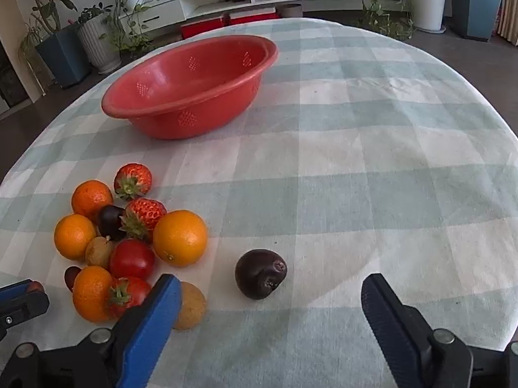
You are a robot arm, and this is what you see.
[INFO] sensor-to-dark plum distance: 157mm
[INFO] the dark plum width: 30mm
